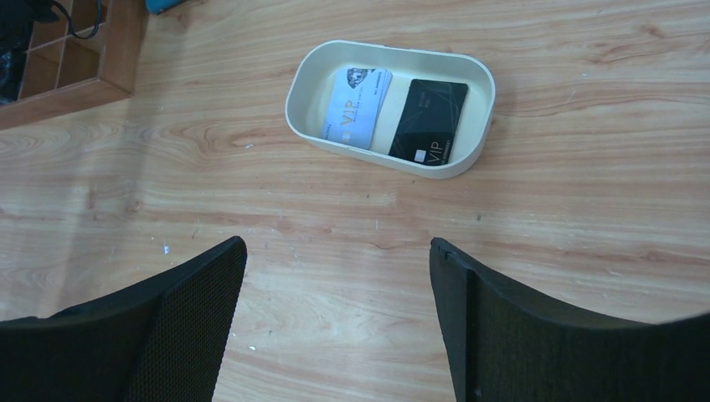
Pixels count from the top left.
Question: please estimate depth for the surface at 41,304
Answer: I'd say 0.49 m.

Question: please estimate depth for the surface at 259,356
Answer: I'd say 0.36 m.

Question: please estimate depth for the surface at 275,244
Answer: I'd say 0.38 m.

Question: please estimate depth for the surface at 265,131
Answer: I'd say 0.41 m.

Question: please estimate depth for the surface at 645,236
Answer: I'd say 0.26 m.

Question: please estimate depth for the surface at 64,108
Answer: I'd say 0.54 m.

